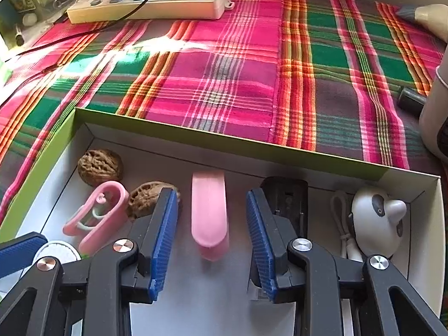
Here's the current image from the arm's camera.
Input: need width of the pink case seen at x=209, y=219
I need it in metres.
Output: 0.018 metres
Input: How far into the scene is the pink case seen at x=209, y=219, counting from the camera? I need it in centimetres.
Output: 12.2 centimetres
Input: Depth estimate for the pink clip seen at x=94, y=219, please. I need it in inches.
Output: 5.5 inches
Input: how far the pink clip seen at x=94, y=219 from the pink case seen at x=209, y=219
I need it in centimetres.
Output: 7.2 centimetres
